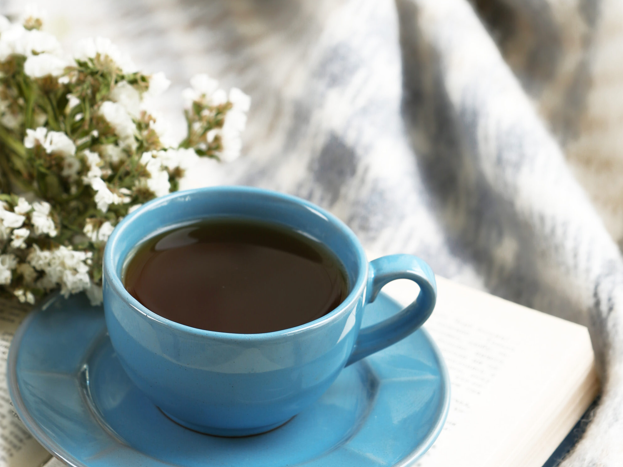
Tell me which of the surface at [132, 81] and the cup rim located at [220, 334] is more distant from the lens. Tell me briefly.
the surface at [132, 81]
Tell me which of the surface at [497, 310] and the blue teacup is more distant from the lens. Tell me briefly.
the surface at [497, 310]
Distance from camera to the surface at [399, 221]: does it exceed 1.1 m? (Y/N)
N
